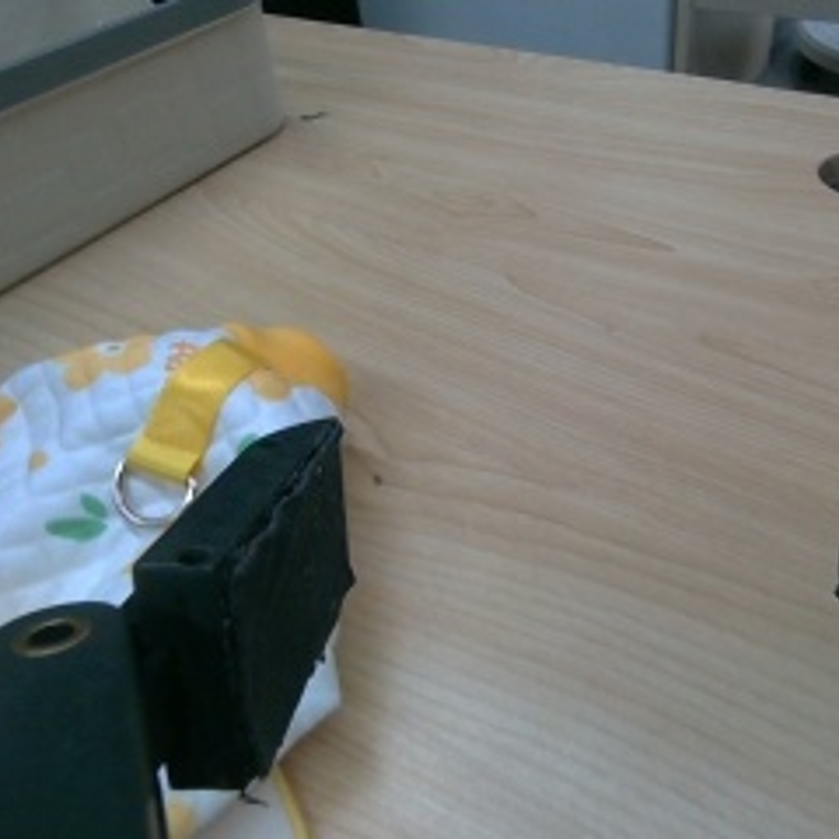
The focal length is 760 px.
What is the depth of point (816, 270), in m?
0.321
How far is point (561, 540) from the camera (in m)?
0.235
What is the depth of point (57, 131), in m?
0.345
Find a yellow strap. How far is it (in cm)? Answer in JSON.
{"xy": [169, 449], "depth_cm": 20.8}
